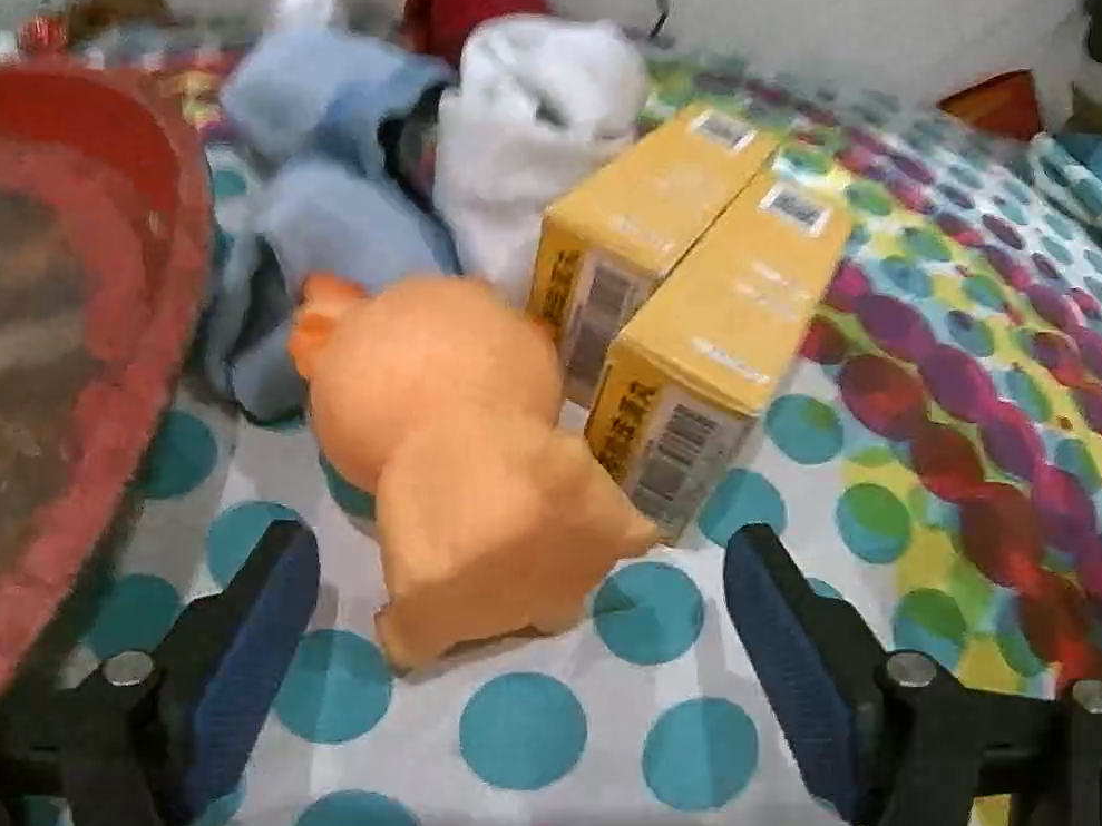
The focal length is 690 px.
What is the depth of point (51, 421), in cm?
14.8
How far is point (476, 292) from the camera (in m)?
0.133
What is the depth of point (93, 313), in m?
0.175
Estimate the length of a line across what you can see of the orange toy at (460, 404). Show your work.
Actual size ≈ 6.9 cm
Edge pixels: (420, 277), (530, 628)
Apparent size = sqrt((530 - 420)^2 + (628 - 277)^2) = 368 px
